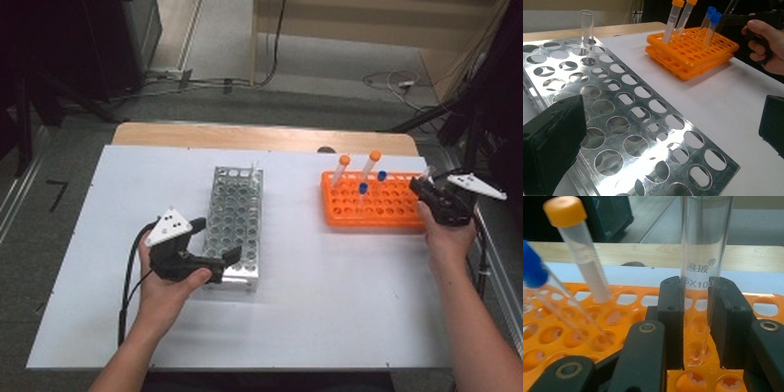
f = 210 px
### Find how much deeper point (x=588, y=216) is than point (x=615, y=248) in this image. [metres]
Approximately 1.078 metres.

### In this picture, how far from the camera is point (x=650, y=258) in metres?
Approximately 0.364 metres.

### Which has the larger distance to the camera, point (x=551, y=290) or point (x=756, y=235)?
Point (x=756, y=235).

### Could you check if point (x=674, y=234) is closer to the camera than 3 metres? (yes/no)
Yes.

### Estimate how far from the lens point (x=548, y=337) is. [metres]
Approximately 0.175 metres.

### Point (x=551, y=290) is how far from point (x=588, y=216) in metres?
Approximately 1.511 metres.

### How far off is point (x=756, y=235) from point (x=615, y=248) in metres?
Approximately 1.574 metres.

